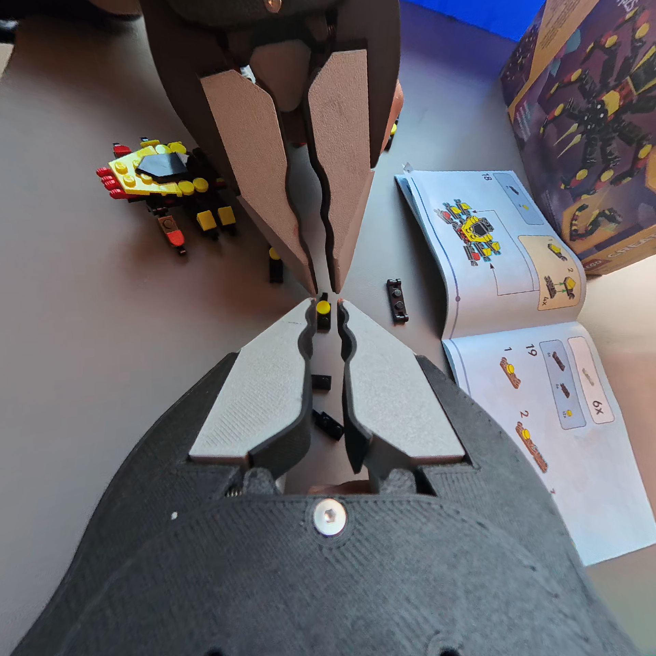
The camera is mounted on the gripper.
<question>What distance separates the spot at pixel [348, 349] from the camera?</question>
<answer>10.9 cm</answer>
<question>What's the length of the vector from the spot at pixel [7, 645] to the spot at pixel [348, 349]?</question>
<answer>18.3 cm</answer>
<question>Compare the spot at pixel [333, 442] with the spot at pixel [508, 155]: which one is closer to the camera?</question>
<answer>The spot at pixel [333, 442]</answer>
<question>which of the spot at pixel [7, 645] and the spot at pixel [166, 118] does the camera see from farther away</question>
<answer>The spot at pixel [166, 118]</answer>
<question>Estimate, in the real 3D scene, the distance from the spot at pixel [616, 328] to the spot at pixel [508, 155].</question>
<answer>15.7 cm</answer>
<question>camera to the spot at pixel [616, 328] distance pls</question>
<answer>19.6 cm</answer>
